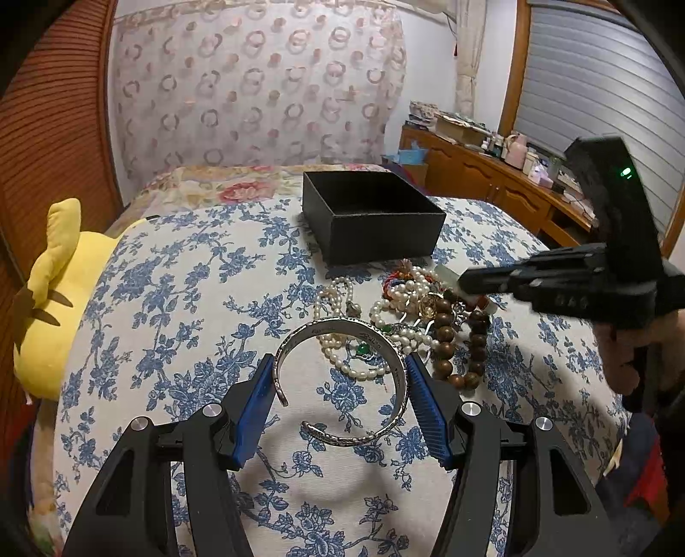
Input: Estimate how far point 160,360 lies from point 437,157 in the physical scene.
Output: 203.8 centimetres.
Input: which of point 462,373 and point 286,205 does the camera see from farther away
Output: Point 286,205.
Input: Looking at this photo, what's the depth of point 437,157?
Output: 168.8 centimetres.
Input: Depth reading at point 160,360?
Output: 16.0 centimetres.
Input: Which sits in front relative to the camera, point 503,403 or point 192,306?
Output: Point 503,403.
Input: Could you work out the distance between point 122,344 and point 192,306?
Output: 7.5 centimetres.
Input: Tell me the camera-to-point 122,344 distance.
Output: 16.1 centimetres.
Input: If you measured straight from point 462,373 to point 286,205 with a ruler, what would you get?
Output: 30.3 centimetres.
